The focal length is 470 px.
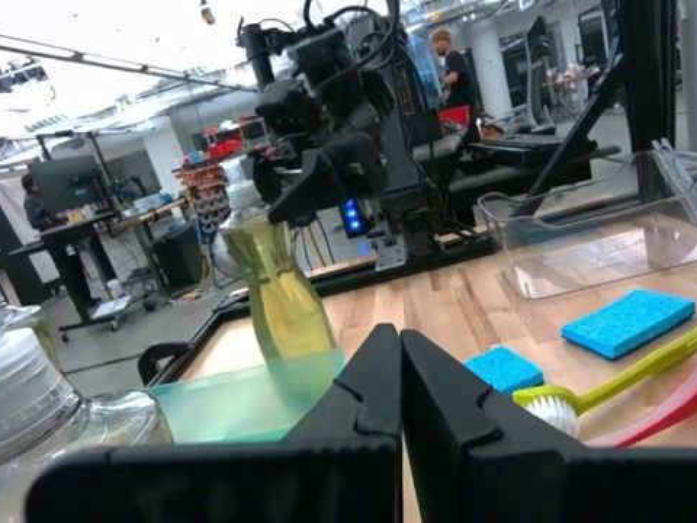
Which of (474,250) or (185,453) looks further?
(474,250)

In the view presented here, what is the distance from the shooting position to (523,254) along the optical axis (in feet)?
1.75

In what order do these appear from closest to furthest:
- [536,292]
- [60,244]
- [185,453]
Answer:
1. [185,453]
2. [536,292]
3. [60,244]

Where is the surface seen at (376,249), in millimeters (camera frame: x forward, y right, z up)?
(801, 49, 21)

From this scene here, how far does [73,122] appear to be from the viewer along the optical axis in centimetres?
488.5

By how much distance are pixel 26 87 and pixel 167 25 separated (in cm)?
150.7

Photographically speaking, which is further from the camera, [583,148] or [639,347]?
[583,148]

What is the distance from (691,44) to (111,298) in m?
4.86

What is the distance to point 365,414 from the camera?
6.5 centimetres

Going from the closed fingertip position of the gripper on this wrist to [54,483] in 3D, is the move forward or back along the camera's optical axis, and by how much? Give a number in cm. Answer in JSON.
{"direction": "back", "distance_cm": 7.2}

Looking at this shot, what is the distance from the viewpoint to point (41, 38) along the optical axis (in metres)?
4.20

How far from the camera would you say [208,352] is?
68.0cm

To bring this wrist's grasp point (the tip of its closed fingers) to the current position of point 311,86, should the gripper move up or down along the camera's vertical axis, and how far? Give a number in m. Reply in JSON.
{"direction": "up", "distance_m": 0.179}

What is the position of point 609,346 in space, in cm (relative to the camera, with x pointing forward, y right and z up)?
(39.7, 22.5, -7.3)

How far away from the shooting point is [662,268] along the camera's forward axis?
0.51 m

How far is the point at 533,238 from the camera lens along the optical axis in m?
0.53

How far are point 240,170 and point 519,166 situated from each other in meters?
0.63

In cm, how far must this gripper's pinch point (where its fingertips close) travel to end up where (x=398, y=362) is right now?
2.5

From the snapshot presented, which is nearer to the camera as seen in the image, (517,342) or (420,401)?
(420,401)

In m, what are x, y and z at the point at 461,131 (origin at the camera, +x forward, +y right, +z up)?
(1.114, 0.268, 0.309)

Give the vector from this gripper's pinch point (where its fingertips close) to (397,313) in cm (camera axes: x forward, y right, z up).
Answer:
(49.8, 5.0, -4.6)

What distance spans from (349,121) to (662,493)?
16.97 inches

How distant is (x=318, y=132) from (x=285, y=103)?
43mm

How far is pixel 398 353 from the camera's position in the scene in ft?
0.29

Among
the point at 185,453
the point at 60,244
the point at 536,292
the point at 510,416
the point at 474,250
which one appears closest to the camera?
the point at 185,453

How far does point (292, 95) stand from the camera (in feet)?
1.35

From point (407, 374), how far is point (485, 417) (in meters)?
0.02
